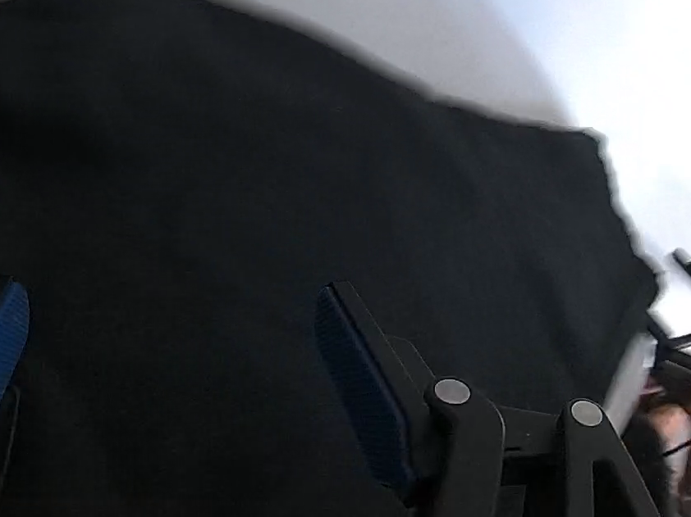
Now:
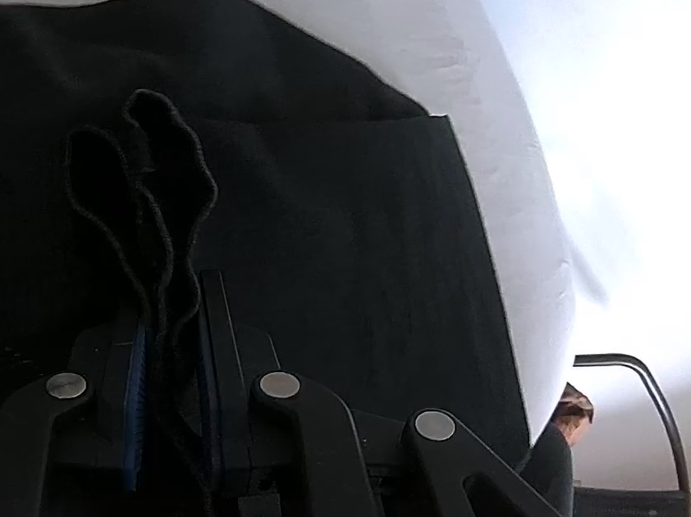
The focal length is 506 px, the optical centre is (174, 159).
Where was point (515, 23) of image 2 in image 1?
[539, 13]
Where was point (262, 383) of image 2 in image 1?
on the gripper
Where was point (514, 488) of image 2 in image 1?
on the gripper
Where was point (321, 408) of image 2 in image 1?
on the gripper
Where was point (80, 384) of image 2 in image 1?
on the gripper
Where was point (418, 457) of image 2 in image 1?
on the gripper
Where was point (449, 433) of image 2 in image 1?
on the gripper
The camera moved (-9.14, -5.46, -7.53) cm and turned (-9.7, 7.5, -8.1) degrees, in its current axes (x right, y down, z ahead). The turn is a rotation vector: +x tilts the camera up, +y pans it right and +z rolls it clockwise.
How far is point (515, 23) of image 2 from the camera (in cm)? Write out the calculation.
Same point in image 1: (539, 13)
Lens distortion: too large to triangulate
Depth by eye ≈ 127.2 cm
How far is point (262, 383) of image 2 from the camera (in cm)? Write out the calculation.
Same point in image 1: it moves with the camera, so can't triangulate
Depth by eye ≈ 7.2 cm
